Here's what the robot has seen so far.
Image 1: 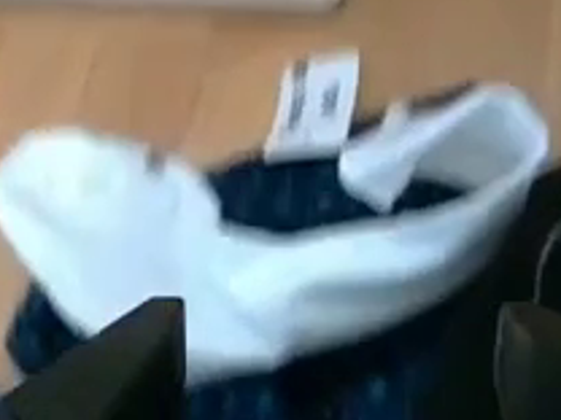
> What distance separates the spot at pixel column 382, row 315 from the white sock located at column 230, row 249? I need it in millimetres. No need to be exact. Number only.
52
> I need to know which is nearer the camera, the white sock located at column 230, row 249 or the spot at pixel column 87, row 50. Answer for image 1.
white sock located at column 230, row 249
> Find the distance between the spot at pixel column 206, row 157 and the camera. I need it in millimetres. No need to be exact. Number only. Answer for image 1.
351
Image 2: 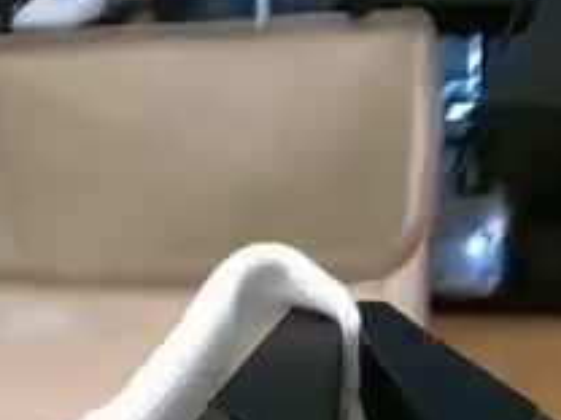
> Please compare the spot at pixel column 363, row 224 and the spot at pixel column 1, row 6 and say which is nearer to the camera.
spot at pixel column 363, row 224
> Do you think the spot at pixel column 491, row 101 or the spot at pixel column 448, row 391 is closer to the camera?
spot at pixel column 448, row 391
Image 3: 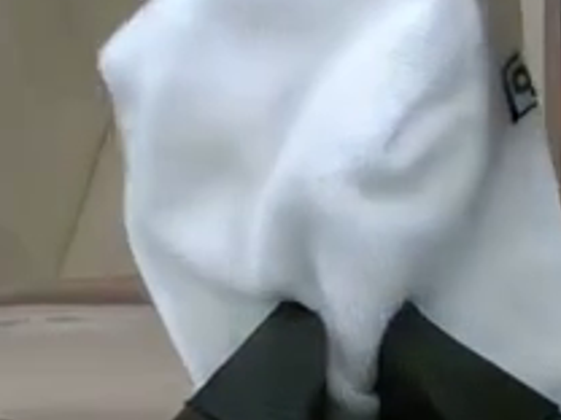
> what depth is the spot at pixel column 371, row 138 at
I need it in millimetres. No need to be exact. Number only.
96
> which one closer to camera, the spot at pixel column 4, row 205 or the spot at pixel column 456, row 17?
spot at pixel column 456, row 17
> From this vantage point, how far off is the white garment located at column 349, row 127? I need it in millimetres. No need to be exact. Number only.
98
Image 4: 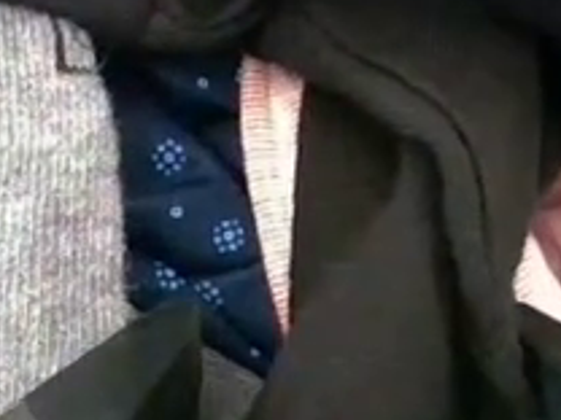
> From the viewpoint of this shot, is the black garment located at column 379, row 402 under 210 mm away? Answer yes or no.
yes
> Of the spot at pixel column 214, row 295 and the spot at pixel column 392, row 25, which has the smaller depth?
spot at pixel column 392, row 25
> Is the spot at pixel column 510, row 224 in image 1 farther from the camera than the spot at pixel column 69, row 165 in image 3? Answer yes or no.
no
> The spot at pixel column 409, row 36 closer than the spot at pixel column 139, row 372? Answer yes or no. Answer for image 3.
yes
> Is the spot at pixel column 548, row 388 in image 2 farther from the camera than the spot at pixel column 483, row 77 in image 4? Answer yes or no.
yes
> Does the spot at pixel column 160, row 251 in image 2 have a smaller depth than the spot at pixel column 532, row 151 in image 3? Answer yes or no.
no
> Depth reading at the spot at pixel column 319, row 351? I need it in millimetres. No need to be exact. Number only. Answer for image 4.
90
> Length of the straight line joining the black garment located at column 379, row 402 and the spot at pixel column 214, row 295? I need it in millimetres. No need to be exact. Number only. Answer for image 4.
38
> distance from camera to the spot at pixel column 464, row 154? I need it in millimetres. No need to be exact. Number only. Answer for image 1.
268
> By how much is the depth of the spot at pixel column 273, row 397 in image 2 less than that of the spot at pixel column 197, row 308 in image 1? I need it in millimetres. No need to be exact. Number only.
200
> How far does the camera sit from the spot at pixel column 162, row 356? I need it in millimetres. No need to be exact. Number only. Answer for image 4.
87
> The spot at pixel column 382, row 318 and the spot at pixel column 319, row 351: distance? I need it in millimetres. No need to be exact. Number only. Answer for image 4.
7
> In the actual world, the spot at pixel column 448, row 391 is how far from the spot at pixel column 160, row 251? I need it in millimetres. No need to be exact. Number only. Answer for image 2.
522
